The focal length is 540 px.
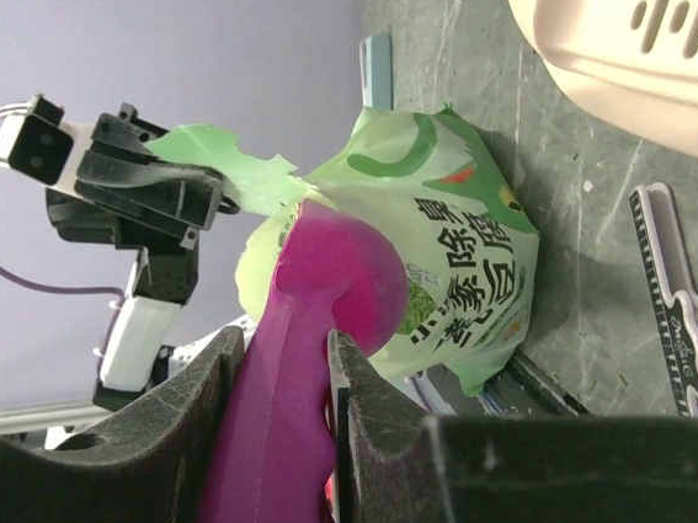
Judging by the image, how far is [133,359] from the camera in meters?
0.601

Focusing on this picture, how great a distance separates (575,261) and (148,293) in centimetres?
38.9

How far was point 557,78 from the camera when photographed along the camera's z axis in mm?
181

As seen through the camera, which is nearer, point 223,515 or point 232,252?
point 223,515

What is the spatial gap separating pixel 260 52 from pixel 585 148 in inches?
24.79

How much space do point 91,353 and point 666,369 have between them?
2.903ft

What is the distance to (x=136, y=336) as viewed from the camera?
57.2cm

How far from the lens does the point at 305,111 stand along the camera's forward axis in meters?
0.854

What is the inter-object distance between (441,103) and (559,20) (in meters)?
0.374

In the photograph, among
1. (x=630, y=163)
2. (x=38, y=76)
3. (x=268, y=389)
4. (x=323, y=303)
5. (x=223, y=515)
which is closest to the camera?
(x=223, y=515)

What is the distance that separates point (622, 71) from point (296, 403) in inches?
4.56

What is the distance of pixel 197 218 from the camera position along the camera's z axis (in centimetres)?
38.5

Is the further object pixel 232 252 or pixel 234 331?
pixel 232 252

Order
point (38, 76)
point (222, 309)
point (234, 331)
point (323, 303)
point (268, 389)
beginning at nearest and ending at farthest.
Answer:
point (268, 389) < point (234, 331) < point (323, 303) < point (38, 76) < point (222, 309)

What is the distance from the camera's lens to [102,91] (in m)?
0.791

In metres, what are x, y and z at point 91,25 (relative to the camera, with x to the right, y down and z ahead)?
(-0.381, -0.349, 0.764)

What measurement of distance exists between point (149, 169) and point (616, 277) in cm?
29.1

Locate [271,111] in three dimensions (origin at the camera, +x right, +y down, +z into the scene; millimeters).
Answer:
(-125, -238, 844)

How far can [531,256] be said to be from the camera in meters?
0.348

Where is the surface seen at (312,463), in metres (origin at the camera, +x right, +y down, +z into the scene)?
(-0.007, 0.035, 0.093)

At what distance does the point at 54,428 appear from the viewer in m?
0.925

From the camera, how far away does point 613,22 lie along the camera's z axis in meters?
0.140

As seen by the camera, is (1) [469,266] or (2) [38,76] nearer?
(1) [469,266]
